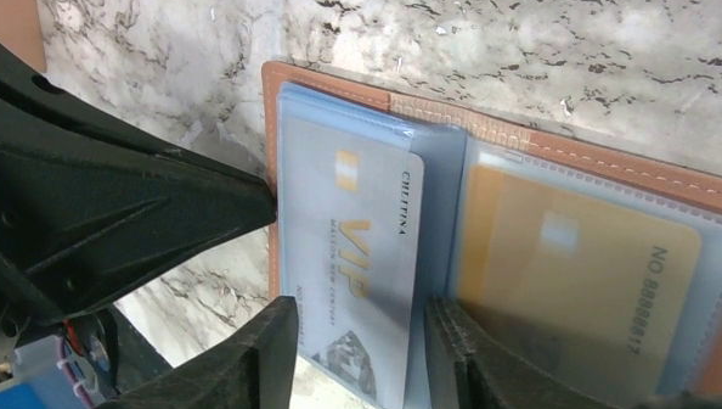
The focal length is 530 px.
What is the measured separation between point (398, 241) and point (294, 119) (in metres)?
0.049

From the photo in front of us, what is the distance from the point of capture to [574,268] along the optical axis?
0.116m

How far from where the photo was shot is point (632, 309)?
109mm

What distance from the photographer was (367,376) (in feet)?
0.554

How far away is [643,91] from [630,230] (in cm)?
2.8

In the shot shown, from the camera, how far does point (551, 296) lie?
0.398 ft

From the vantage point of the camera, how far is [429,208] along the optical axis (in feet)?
0.445

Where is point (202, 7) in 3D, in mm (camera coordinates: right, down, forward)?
(-59, -73, 205)

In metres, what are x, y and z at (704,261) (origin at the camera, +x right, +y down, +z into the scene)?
(0.067, 0.011, 0.098)

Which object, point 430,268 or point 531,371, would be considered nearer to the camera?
point 531,371

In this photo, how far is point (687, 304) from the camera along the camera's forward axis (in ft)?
0.331

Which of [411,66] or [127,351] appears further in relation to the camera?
[127,351]

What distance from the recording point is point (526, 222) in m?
0.123

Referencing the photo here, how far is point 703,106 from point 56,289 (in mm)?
189

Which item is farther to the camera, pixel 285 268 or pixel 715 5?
pixel 285 268

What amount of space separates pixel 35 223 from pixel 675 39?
18.1 centimetres

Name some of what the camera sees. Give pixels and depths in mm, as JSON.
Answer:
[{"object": "white marbled bench", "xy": [597, 20], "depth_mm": 108}, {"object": "gold-yellow card", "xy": [573, 275], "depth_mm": 117}]

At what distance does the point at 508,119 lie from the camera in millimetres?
127
